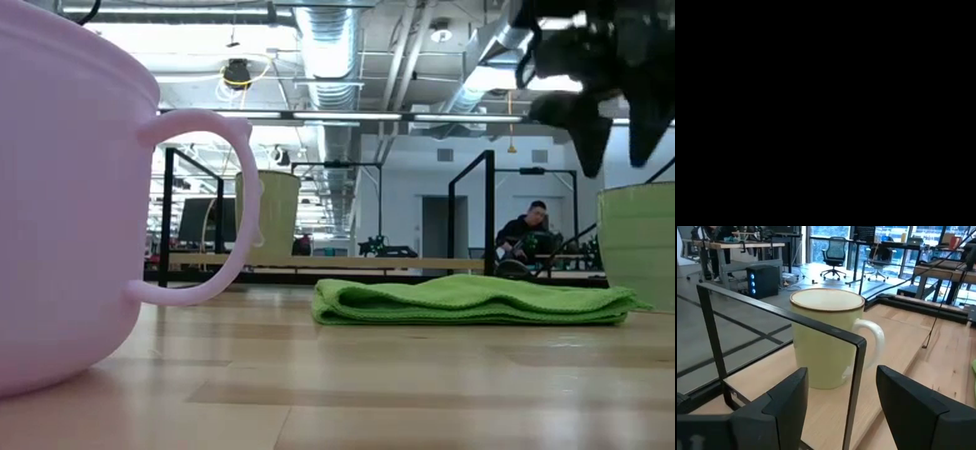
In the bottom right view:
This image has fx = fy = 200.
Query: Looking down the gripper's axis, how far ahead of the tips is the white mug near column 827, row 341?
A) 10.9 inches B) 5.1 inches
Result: B
